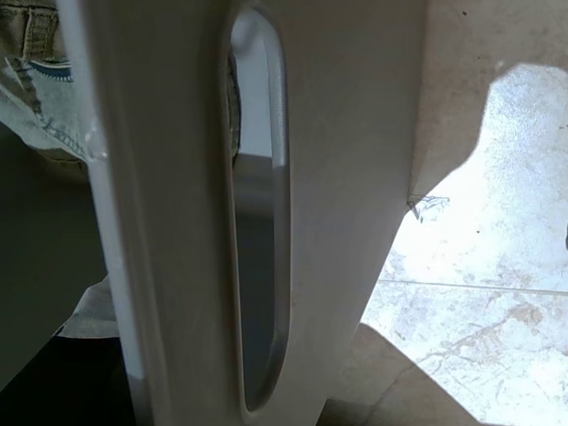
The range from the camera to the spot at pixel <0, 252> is 33 cm.
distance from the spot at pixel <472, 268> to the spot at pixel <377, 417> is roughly 19 cm
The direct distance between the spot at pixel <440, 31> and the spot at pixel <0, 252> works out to 31 cm.
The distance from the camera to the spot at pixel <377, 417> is 44 cm.
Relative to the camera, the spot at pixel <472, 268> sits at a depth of 35 cm.
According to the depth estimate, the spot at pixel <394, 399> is 43 cm from the camera.
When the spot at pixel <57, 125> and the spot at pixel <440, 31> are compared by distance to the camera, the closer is the spot at pixel <440, 31>.
